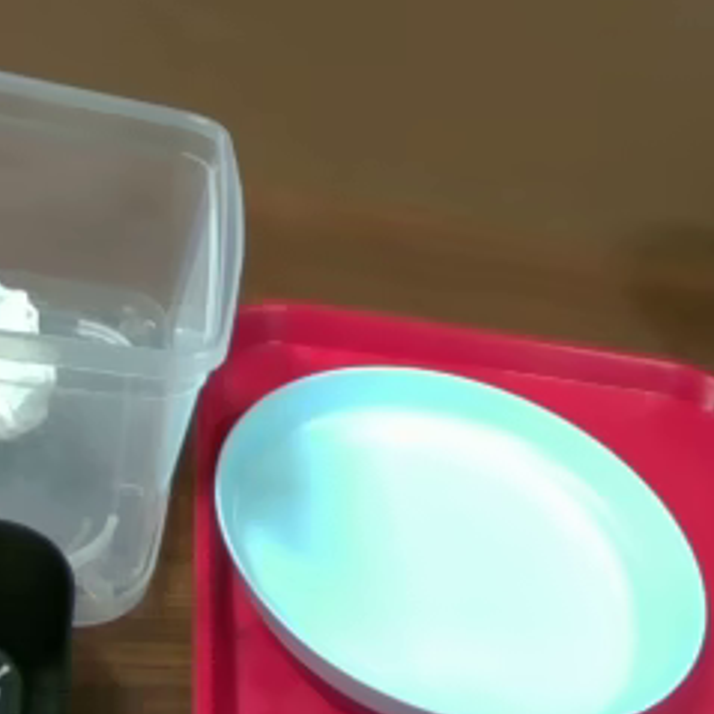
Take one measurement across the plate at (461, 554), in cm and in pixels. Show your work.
Real size ≈ 18.2 cm
Edge pixels: (225, 443), (685, 672)
Size in pixels = sqrt((685 - 225)^2 + (672 - 443)^2) = 514 px
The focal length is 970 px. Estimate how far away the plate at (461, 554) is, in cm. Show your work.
Distance = focal length * real size / size in pixels = 970 * 18.2 / 514 = 34.3 cm
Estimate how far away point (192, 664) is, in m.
0.296
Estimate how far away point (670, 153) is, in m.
0.662
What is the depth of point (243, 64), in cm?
57.9
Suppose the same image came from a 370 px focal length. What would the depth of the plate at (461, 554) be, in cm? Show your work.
Distance = focal length * real size / size in pixels = 370 * 18.2 / 514 = 13.1 cm
